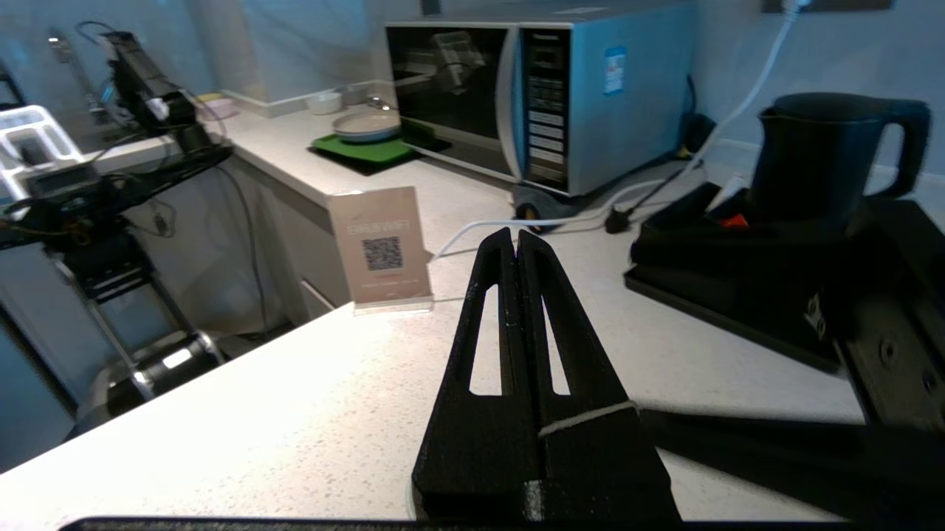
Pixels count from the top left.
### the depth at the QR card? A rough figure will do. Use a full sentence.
The estimated depth of the QR card from the camera is 23 inches.

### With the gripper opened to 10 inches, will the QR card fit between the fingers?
yep

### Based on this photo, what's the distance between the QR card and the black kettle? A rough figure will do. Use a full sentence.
The estimated distance from the black kettle to the QR card is 21 inches.

